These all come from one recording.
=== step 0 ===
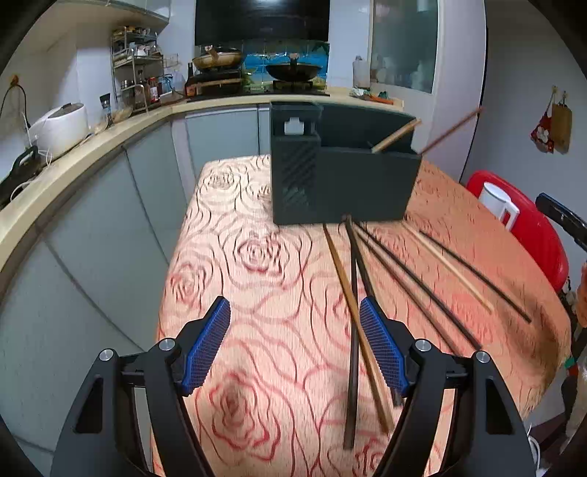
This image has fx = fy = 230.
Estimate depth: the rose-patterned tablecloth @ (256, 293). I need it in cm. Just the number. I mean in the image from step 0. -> 23.4
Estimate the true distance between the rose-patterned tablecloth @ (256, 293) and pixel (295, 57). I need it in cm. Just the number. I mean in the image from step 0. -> 134.2
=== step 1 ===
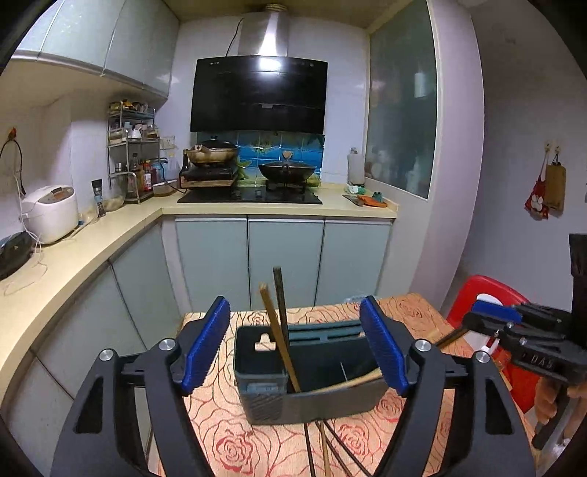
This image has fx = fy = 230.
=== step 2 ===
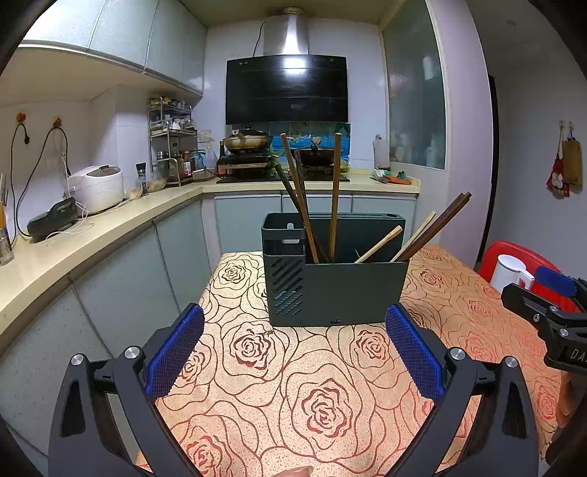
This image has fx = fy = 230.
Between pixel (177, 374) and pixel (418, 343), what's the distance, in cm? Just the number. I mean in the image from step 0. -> 8.8
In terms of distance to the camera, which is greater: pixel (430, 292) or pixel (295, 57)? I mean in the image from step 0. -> pixel (295, 57)
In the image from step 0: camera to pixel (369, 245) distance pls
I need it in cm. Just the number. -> 29.3
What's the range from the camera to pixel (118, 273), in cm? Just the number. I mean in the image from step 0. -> 54.5
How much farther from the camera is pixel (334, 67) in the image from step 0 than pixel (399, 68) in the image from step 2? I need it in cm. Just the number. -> 17.0
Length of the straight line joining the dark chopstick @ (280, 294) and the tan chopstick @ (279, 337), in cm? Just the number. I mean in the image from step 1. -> 5.4
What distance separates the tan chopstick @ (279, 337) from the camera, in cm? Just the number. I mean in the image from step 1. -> 17.4
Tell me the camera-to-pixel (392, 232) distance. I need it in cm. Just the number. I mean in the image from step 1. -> 114.3
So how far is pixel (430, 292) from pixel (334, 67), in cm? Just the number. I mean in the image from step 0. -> 164.6
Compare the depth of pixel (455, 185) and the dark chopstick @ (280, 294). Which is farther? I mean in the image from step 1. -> pixel (455, 185)
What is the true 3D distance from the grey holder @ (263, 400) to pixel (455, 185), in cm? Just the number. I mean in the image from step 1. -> 103.7
